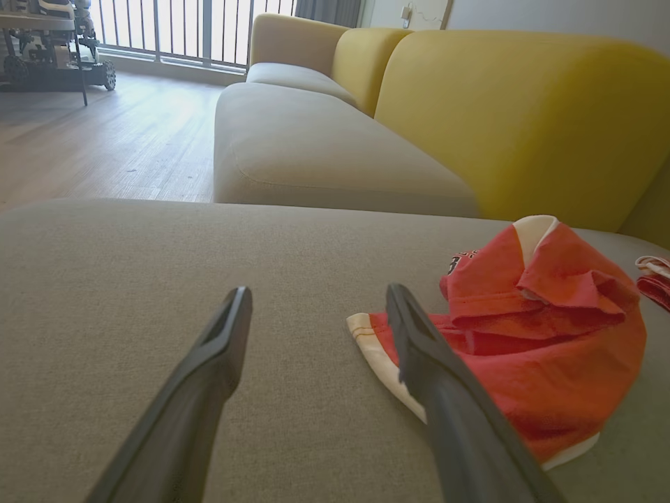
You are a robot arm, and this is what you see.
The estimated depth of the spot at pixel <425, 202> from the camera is 73 centimeters.
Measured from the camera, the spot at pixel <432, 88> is 105 centimeters away.
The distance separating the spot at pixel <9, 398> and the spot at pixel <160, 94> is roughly 258 centimeters.
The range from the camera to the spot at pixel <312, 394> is 21 centimeters.
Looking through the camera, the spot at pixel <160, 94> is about 224 centimeters away.
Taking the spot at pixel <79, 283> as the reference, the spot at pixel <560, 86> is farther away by 39 centimeters.
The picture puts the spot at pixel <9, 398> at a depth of 17 centimeters.
